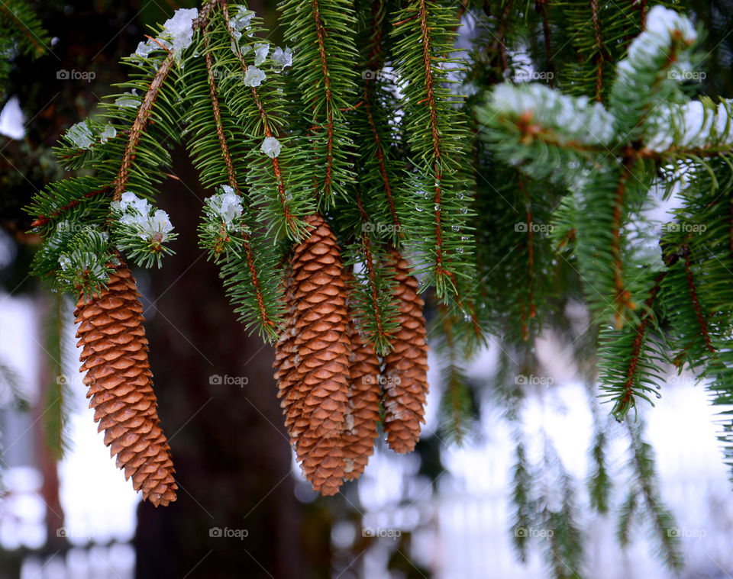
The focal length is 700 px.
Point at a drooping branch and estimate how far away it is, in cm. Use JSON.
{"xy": [235, 188], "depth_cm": 36.5}
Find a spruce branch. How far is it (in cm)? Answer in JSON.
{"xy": [631, 358], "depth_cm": 34.9}
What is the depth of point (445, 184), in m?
0.369
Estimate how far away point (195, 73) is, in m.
0.370
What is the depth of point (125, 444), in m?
0.347
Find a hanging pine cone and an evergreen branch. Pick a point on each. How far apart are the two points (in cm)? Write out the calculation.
Hanging pine cone: at (321, 357), depth: about 36.6 cm
Evergreen branch: at (615, 249), depth: about 27.9 cm
Offset in the image plane: about 13.4 cm
Depth offset = 36.6 - 27.9 = 8.7 cm
Total distance = sqrt(offset in the image plane^2 + depth offset^2) = sqrt(13.4^2 + 8.7^2) = 16.0 cm
